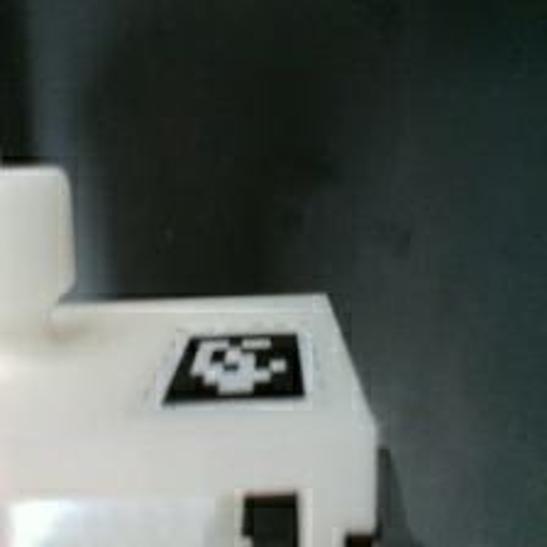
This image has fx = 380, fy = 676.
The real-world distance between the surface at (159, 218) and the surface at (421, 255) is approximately 9 cm.
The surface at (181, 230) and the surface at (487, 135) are 10 cm apart.
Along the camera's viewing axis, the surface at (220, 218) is 13 cm out.
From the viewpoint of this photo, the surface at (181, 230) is 13 cm away.
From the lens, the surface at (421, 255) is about 12 cm away.
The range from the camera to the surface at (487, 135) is 12 cm.
